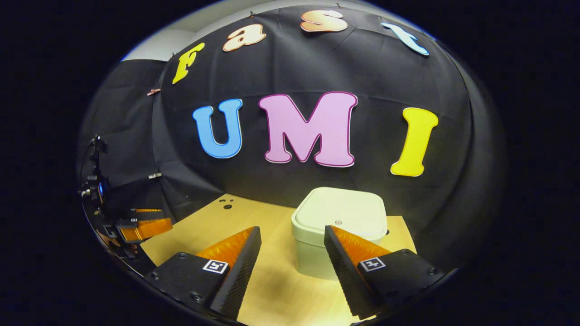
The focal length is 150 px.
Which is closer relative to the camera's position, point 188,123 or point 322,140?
point 322,140

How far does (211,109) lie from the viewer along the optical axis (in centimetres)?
54.9

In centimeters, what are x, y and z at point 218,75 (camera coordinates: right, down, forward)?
(-33.1, -48.4, 48.2)

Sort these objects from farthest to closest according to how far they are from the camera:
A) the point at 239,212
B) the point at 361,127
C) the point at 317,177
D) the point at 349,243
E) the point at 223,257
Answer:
the point at 239,212, the point at 317,177, the point at 361,127, the point at 349,243, the point at 223,257

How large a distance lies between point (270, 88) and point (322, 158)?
1.169 ft

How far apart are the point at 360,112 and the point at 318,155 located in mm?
231

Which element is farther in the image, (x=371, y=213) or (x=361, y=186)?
(x=361, y=186)

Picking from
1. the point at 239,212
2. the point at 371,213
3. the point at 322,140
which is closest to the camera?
the point at 371,213

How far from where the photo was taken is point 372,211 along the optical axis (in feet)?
0.922

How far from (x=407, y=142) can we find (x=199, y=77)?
3.203 feet

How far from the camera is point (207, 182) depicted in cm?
85.4

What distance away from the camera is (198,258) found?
63 millimetres

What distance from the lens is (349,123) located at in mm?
430

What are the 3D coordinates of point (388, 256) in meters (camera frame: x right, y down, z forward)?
(0.067, 0.068, 0.063)

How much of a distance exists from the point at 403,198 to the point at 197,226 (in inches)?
37.91

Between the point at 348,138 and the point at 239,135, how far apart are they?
43.2 centimetres

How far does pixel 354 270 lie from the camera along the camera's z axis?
0.064 meters

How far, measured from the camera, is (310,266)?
0.287m

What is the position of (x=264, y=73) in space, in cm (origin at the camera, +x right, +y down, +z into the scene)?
(-9.8, -40.7, 44.0)

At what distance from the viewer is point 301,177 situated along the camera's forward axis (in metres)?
0.597

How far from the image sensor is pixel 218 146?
63.4 centimetres

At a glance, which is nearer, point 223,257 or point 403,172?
point 223,257

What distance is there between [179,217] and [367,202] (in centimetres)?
112.7
